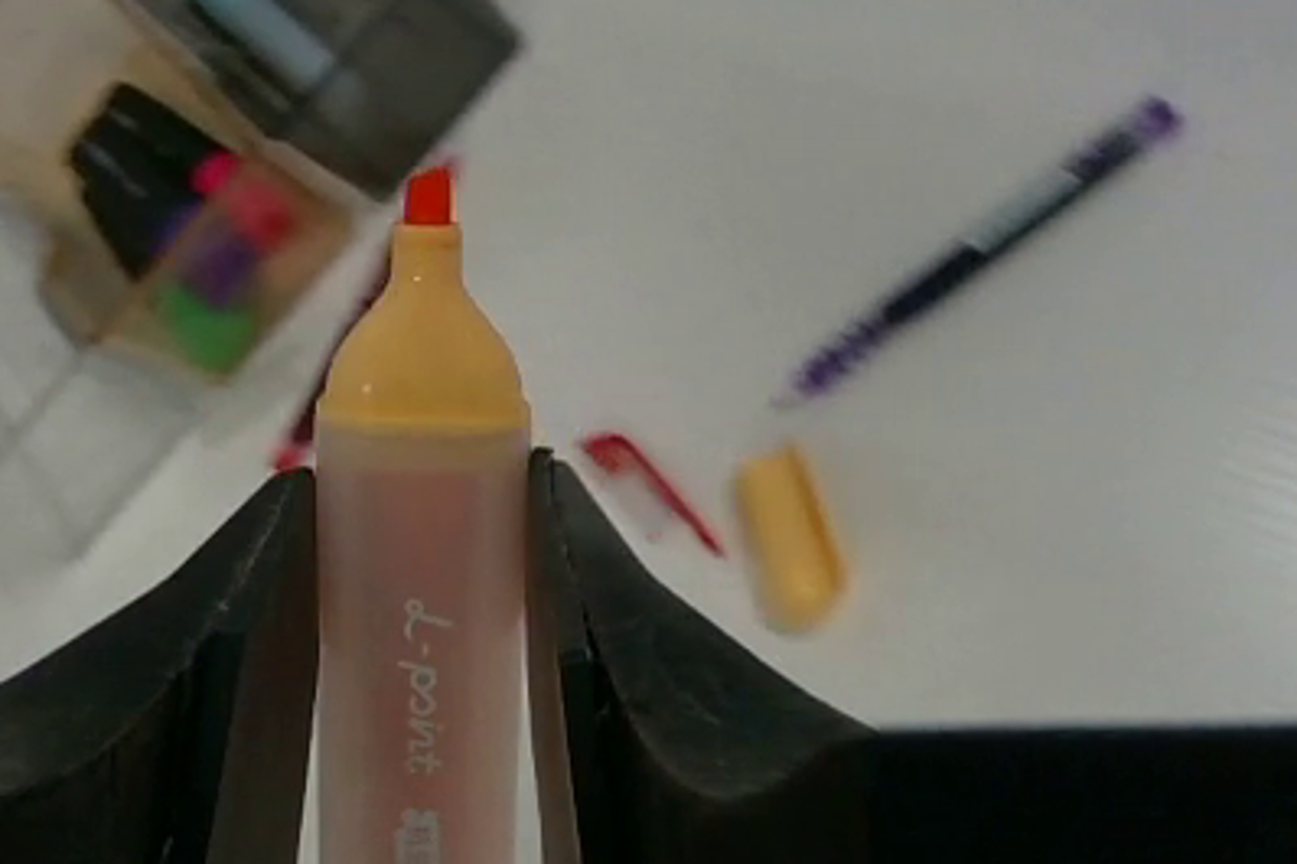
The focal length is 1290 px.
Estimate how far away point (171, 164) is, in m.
0.454
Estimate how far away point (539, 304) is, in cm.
39.0
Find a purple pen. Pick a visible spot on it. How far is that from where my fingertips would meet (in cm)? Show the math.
Where the fingertips would meet: pixel (423, 499), depth ≈ 14.9 cm
Purple pen: pixel (1155, 119), depth ≈ 31.8 cm
Forward = object depth − fingertip depth = 31.8 − 14.9 = 16.9 cm
Right of the fingertips ≈ 17.6 cm
Down from the fingertips ≈ -7.2 cm
Distance = √(forward² + right² + down²) = √(16.9² + 17.6² + (-7.2)²) = 25.4 cm
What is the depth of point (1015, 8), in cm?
35.0
